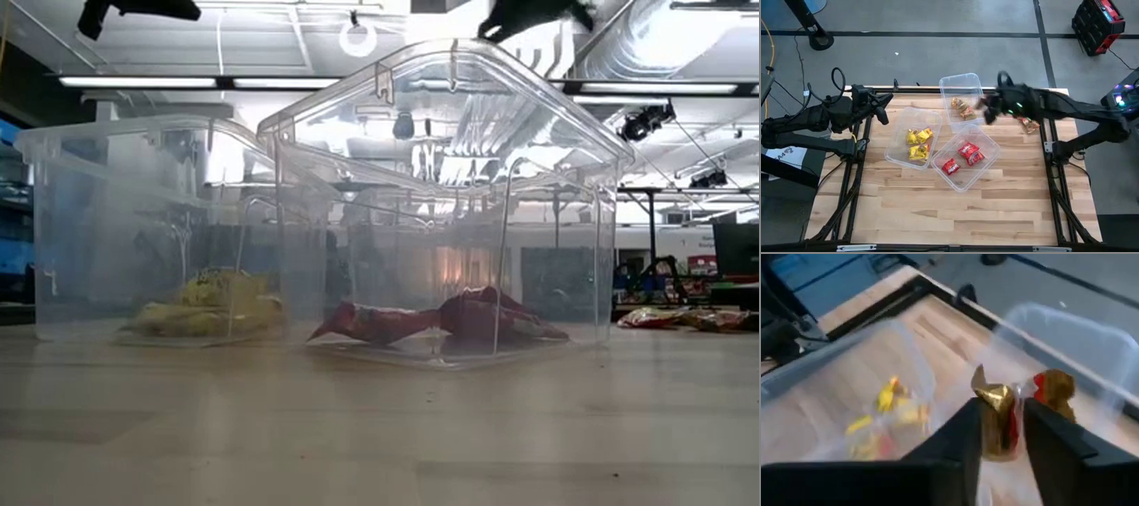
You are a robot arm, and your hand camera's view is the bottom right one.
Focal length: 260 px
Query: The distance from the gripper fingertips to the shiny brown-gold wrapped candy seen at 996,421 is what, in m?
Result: About 0.011 meters from the shiny brown-gold wrapped candy seen at 996,421.
